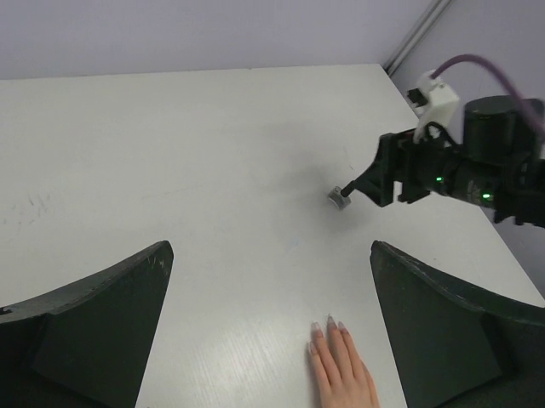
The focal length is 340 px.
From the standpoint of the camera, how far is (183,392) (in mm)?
405

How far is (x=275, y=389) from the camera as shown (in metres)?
0.441

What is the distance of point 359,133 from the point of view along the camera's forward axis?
73.4 cm

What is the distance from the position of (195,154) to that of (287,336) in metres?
0.326

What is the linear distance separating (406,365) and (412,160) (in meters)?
0.360

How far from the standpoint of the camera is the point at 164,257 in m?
0.144

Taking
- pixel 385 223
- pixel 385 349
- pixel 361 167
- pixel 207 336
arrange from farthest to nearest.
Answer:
pixel 361 167 > pixel 385 223 > pixel 385 349 > pixel 207 336

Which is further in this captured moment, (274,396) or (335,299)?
(335,299)

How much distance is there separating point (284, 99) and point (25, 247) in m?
0.519

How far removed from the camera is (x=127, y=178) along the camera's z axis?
503mm

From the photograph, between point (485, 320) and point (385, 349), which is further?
point (385, 349)

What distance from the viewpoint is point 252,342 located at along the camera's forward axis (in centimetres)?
45.8

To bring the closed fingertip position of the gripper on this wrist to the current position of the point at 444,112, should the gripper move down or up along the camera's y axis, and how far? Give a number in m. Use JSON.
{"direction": "up", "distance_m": 0.136}

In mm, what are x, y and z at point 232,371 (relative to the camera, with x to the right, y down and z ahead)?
(-55, 211, 433)

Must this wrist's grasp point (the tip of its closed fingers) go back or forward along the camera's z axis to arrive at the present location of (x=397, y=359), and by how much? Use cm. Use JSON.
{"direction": "back", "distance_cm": 2.8}

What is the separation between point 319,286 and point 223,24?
1.583ft

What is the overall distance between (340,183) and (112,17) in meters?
0.466

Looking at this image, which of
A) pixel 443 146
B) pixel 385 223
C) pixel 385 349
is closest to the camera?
pixel 443 146

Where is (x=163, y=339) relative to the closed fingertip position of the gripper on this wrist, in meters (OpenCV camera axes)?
(-0.140, 0.149, 0.274)

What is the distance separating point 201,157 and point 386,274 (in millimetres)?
477

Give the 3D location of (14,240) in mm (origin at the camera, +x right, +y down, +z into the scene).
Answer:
(-328, 39, 417)

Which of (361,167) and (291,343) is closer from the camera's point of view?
(291,343)

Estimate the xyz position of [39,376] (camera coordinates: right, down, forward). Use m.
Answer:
(-0.049, 0.035, 0.069)

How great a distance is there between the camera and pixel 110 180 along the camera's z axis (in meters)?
0.493

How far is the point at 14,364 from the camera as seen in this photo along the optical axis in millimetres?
62

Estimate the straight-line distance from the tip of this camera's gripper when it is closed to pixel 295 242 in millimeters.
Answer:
407

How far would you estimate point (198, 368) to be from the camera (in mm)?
423
